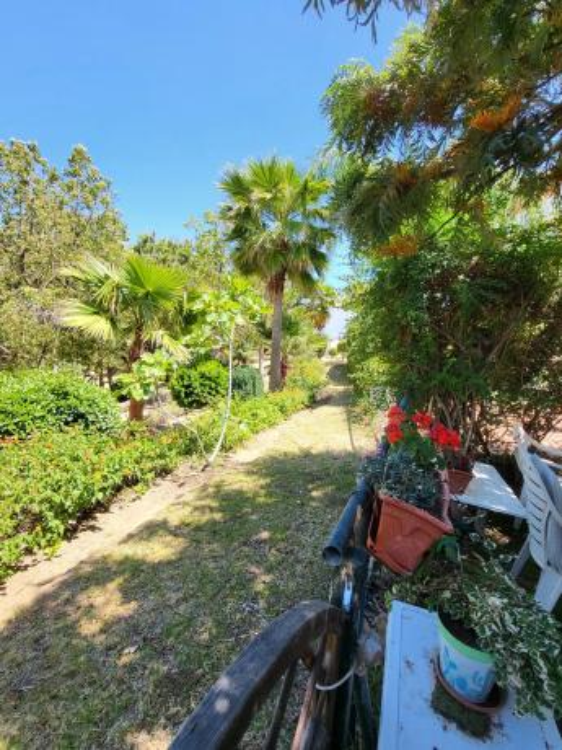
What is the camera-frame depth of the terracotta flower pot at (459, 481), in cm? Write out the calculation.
Edges: (458, 469), (458, 494)
Physical size across the line of sight ≈ 20.0 cm
Size in pixels = 494 - 469 = 25 px
Focal length ≈ 380 px
Distance from the camera = focal length · physical size / size in pixels = 380 · 20.0 / 25 = 304.0 cm
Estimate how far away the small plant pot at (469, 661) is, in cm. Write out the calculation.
Edges: (437, 616), (482, 703)
Physical size across the line of sight ≈ 27.7 cm
Size in pixels = √((482 - 437)² + (703 - 616)²) = 98 px
Distance from the camera = focal length · physical size / size in pixels = 380 · 27.7 / 98 = 107.4 cm
